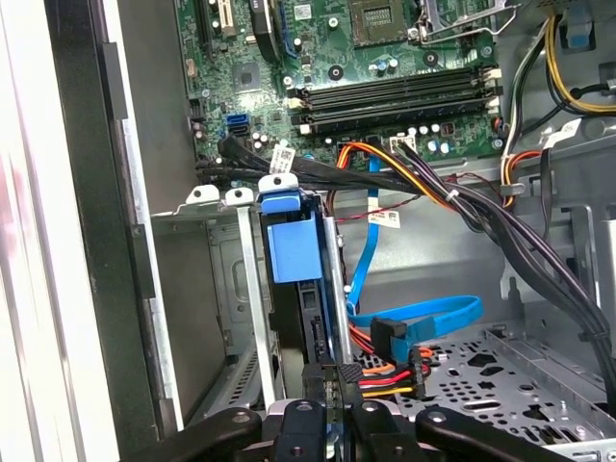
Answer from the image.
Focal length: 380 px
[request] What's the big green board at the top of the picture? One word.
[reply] Motherboard
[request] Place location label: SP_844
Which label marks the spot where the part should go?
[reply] The part should go to the spot labelled SP_844.
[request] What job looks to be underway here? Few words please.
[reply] Assembling or disassembling a desktop PC
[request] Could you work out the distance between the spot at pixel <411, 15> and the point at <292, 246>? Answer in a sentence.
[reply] The Euclidean distance from the spot at pixel <411, 15> to the point at <292, 246> measures 9.4 in.
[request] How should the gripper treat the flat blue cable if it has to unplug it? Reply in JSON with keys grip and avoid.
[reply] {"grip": "hold the connector body and pull straight out", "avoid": "tugging or sharply bending the cable"}
